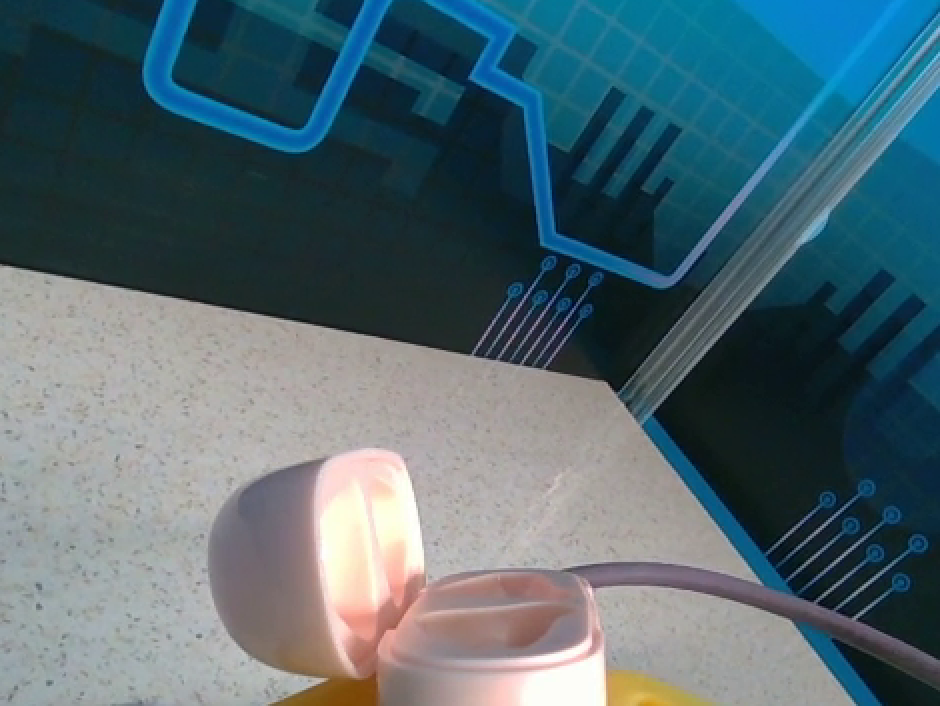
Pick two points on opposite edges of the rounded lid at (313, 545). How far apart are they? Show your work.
True span ≈ 2.0 cm
Endpoints: (300, 465), (335, 676)
Span in pixels = √((335 - 300)² + (676 - 465)²) = 214 px
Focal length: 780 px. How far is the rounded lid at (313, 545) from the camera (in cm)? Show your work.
Depth = focal length × true span / span in pixels = 780 × 2.0 / 214 = 7.3 cm
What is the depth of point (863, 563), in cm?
80.5
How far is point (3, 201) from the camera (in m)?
0.50
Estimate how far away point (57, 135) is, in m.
0.49
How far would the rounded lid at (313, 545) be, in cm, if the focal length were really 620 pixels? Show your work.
Depth = focal length × true span / span in pixels = 620 × 2.0 / 214 = 5.8 cm
